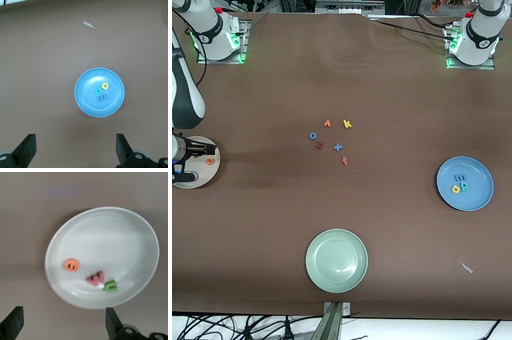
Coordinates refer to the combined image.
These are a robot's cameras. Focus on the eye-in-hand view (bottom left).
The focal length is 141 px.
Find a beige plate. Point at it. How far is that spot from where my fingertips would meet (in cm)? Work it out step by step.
Where the fingertips would meet: pixel (65, 310), depth ≈ 16.4 cm
Beige plate: pixel (139, 230), depth ≈ 22.9 cm
Ahead = object depth - fingertip depth = 22.9 - 16.4 = 6.5 cm
Right of the fingertips ≈ 11.7 cm
Down from the fingertips ≈ -10.7 cm
Straight-line distance = sqrt(ahead^2 + right^2 + down^2) = sqrt(6.5^2 + 11.7^2 + (-10.7)^2) = 17.1 cm
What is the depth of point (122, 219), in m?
0.221
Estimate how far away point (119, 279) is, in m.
0.285
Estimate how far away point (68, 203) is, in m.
0.219
